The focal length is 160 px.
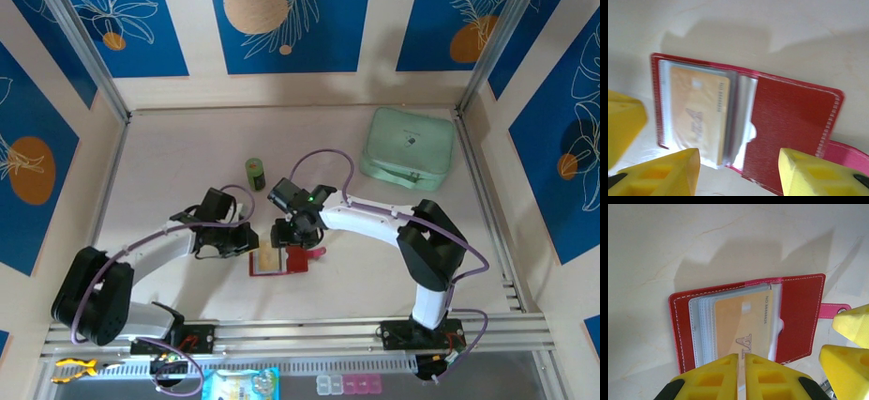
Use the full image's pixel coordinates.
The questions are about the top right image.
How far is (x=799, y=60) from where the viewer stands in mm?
116

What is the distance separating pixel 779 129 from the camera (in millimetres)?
126

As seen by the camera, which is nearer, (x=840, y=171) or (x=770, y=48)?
(x=840, y=171)

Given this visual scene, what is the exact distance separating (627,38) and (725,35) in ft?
0.332

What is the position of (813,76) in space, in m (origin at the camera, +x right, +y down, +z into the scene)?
(0.053, -0.016, 0.116)

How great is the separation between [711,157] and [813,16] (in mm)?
139

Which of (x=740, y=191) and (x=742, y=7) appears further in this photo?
(x=740, y=191)

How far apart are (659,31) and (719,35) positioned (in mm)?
57

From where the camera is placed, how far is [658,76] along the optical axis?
151 millimetres

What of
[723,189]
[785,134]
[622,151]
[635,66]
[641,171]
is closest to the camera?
[641,171]

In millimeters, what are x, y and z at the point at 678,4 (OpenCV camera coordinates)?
(-48, -74, 129)

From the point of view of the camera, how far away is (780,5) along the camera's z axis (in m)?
0.108

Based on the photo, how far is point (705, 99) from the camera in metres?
0.136

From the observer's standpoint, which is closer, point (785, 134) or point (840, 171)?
point (840, 171)

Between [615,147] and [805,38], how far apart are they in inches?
5.35

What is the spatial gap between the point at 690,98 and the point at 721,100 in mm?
28

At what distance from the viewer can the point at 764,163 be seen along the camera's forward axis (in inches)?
5.64

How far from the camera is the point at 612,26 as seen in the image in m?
0.156

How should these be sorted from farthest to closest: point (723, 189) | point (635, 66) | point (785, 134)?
point (723, 189) > point (635, 66) > point (785, 134)

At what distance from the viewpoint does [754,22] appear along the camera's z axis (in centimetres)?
11.6

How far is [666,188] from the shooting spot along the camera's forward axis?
54 mm

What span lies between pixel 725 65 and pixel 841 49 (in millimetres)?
82

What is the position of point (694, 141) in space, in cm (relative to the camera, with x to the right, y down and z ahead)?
(-4.2, 4.1, 15.6)
